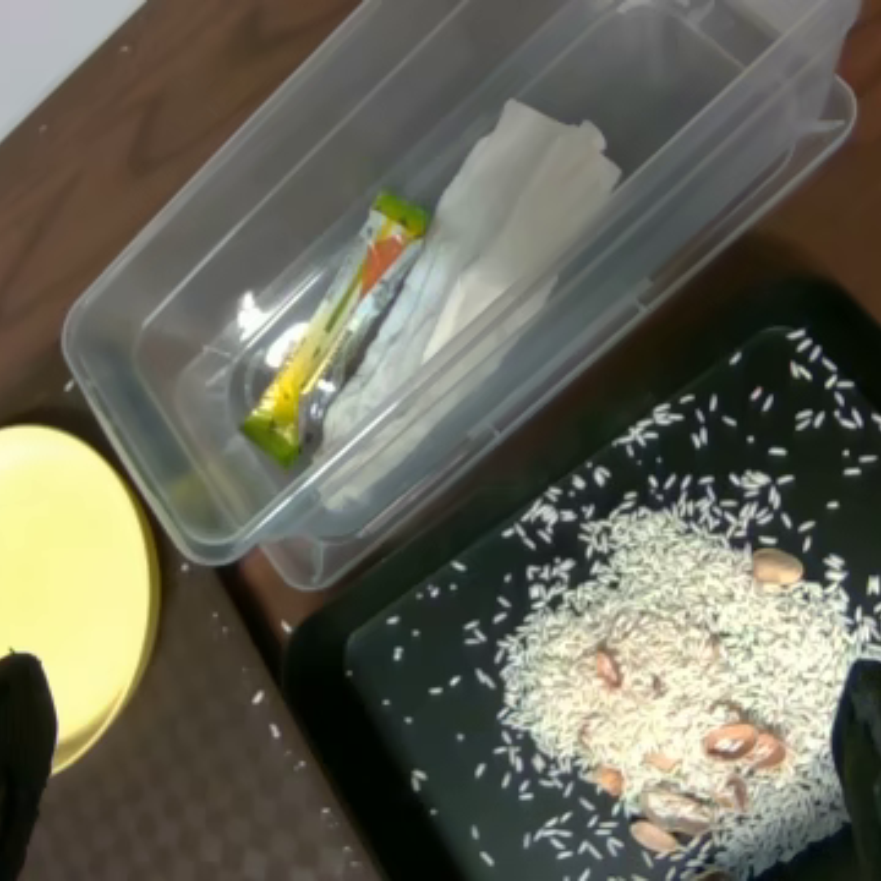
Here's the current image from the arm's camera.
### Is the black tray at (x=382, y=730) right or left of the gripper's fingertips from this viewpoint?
Left.

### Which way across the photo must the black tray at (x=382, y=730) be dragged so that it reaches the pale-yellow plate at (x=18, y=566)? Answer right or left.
Left.

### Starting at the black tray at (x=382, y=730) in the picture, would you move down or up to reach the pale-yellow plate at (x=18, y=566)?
Up.

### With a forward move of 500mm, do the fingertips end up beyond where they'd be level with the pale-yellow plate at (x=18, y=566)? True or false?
True.

